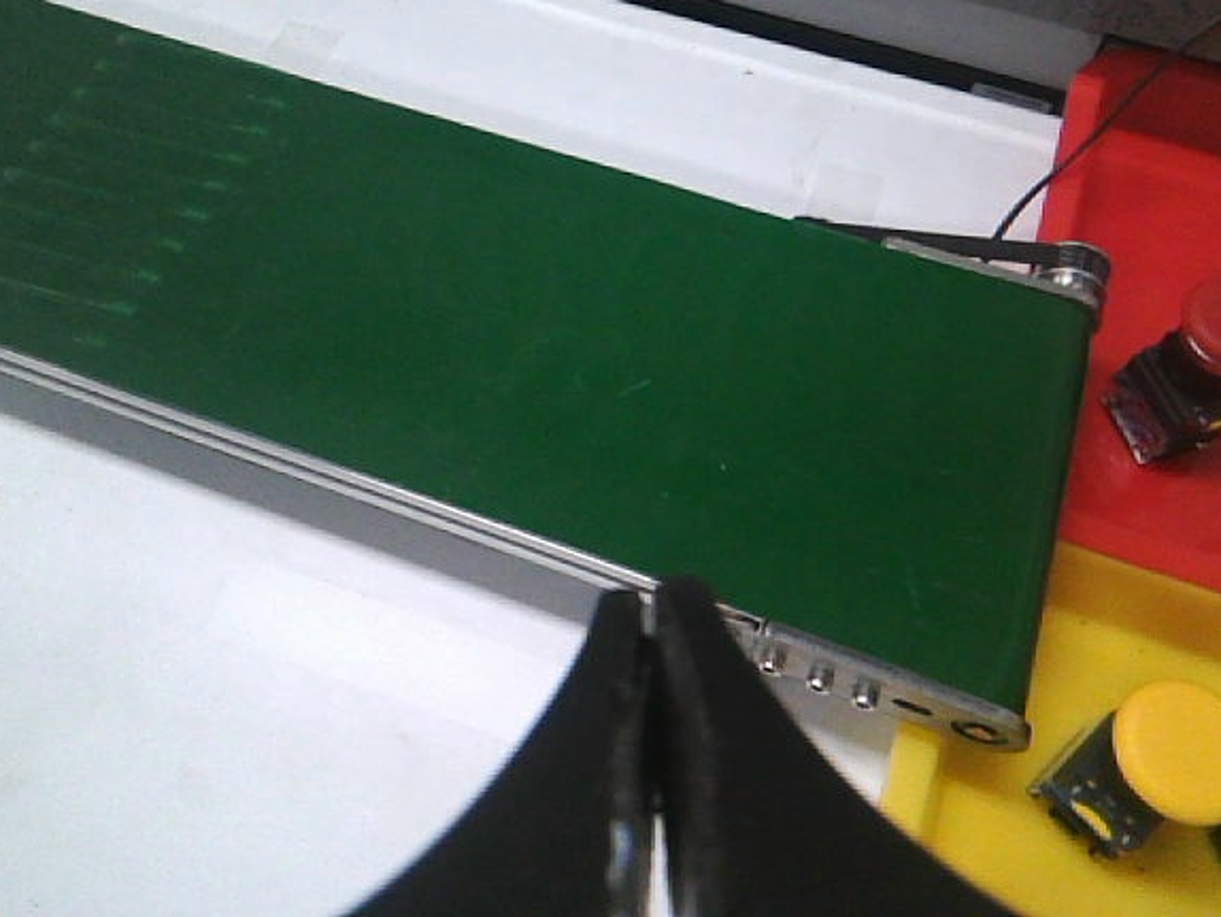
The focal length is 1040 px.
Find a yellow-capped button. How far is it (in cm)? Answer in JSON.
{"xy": [1188, 756], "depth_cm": 28.3}
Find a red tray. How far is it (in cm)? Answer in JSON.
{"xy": [1207, 184], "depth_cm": 48.5}
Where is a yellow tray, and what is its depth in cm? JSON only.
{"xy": [1126, 628], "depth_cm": 37.5}
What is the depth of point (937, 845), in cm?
34.1
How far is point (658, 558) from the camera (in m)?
0.32
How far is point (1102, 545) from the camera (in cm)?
36.2
